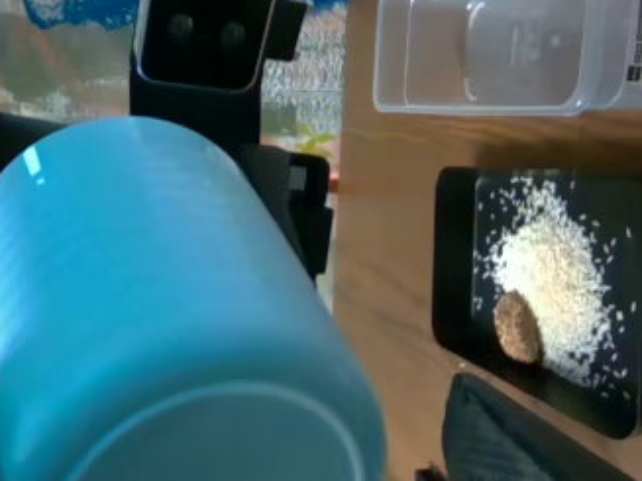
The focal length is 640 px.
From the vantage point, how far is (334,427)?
0.284ft

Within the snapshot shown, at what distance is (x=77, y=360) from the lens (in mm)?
77

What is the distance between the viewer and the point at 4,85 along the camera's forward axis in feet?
2.910

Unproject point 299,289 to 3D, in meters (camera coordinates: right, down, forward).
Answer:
(-0.004, 0.007, 0.099)

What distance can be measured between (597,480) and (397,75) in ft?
2.163

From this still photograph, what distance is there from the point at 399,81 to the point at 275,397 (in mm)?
650

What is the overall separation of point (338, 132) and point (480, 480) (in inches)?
39.46

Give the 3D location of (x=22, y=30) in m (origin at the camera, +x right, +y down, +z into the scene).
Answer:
(-0.448, -0.317, 0.882)

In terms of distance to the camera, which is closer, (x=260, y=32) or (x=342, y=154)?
(x=260, y=32)

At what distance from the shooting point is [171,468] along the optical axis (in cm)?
7.8

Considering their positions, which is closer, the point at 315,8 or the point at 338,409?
the point at 338,409

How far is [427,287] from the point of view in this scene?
80.3cm

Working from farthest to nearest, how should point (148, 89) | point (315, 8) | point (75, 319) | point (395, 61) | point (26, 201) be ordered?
point (315, 8) > point (395, 61) > point (148, 89) > point (26, 201) > point (75, 319)

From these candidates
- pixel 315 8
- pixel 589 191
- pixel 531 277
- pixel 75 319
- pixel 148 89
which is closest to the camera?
pixel 75 319

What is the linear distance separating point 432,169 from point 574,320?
273 millimetres

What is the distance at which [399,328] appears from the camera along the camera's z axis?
2.867ft

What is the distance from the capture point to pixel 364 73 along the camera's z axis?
0.969 m

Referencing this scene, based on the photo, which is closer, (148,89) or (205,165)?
(205,165)

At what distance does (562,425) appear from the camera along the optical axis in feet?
1.949

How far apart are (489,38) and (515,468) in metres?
0.642

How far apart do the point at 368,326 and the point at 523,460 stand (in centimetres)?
89.7

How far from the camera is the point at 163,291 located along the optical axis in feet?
0.278

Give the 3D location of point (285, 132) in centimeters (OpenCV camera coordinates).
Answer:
(-6.0, -17.8, 104.7)
